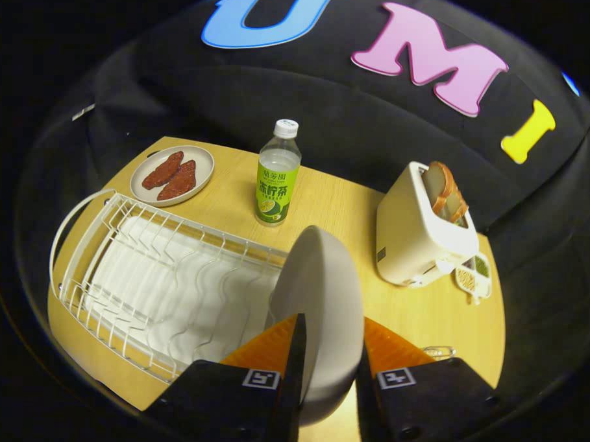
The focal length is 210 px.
Point (x=402, y=140) vs point (x=400, y=361): how much deeper into the scene is the first? I need it in m. Round it.
=> 0.39 metres
Point (x=220, y=172): less than 0.2 metres from camera?
=> nope
Taking 0.15 metres as the threshold, is point (x=409, y=211) beyond it from the camera?
=> yep
